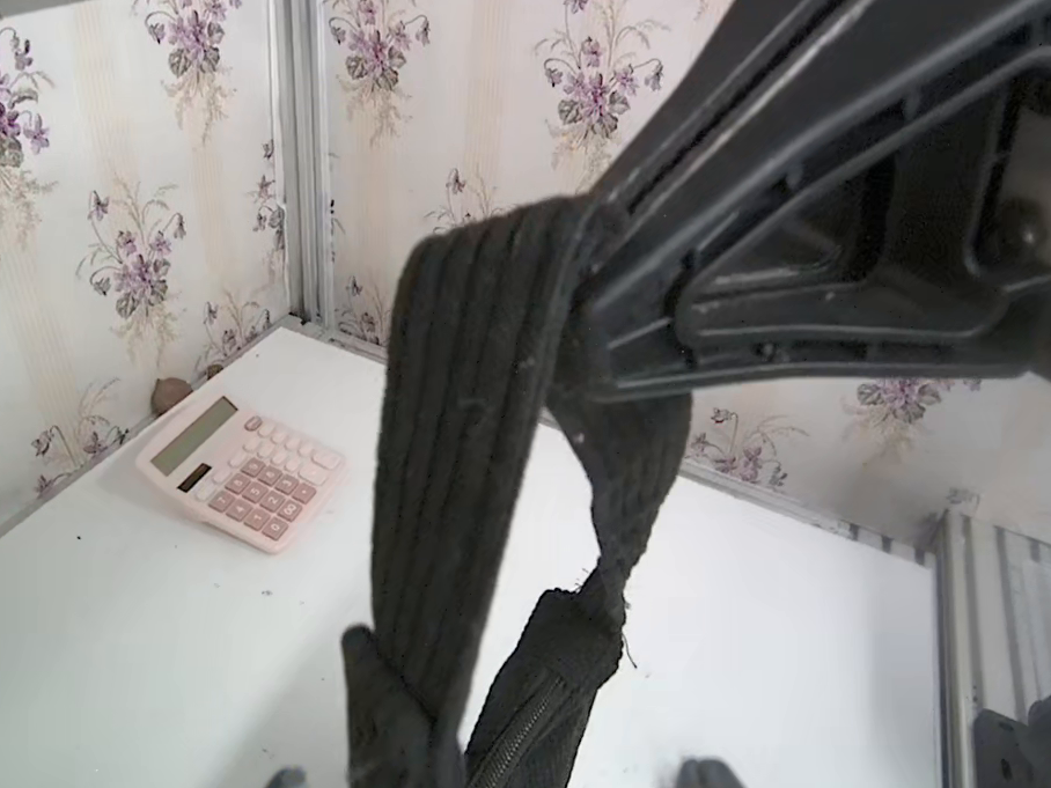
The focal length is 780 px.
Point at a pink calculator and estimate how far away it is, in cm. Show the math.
Location: (230, 459)
Edges: (159, 428), (316, 512)
Span in pixels = sqrt((316 - 159)^2 + (512 - 428)^2) = 178 px
Actual span: about 15.3 cm
Distance = focal length * actual span / span in pixels = 780 * 15.3 / 178 = 67.0 cm
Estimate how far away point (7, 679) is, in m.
0.520
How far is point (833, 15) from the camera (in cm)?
9.6
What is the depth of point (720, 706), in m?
0.564
